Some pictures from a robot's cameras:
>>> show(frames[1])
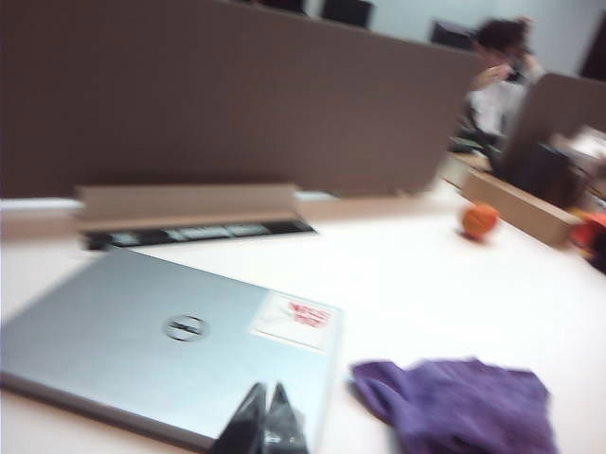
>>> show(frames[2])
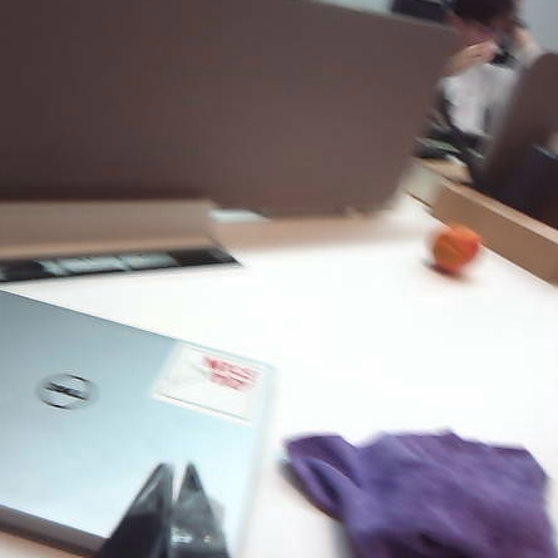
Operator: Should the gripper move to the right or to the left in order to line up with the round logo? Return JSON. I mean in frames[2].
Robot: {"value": "left"}
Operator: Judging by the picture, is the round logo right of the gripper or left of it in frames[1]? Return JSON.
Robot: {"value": "left"}
